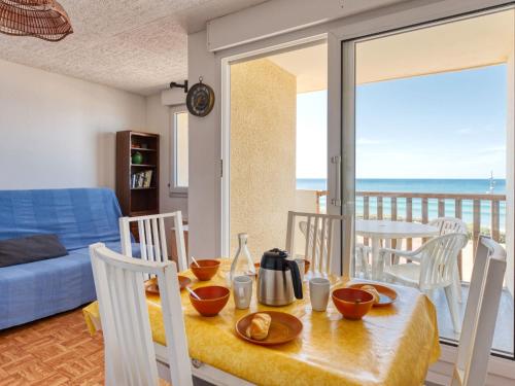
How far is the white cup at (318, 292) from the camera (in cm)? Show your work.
Opposite edges: (319, 277), (319, 311)
True span ≈ 11.5 cm
Span in pixels = 311 - 277 = 34 px
Focal length ≈ 320 px
Distance = focal length * true span / span in pixels = 320 * 11.5 / 34 = 108.2 cm
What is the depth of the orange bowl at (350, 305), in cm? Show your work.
Opposite edges: (332, 301), (374, 301)
True span ≈ 13.2 cm
Span in pixels = 374 - 332 = 42 px
Distance = focal length * true span / span in pixels = 320 * 13.2 / 42 = 100.6 cm
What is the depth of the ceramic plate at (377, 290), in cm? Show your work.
Opposite edges: (348, 287), (396, 293)
True span ≈ 18.4 cm
Span in pixels = sqrt((396 - 348)^2 + (293 - 287)^2) = 48 px
Distance = focal length * true span / span in pixels = 320 * 18.4 / 48 = 122.7 cm
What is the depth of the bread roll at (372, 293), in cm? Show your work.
Opposite edges: (362, 285), (378, 302)
True span ≈ 8.4 cm
Span in pixels = sqrt((378 - 362)^2 + (302 - 285)^2) = 23 px
Distance = focal length * true span / span in pixels = 320 * 8.4 / 23 = 116.9 cm
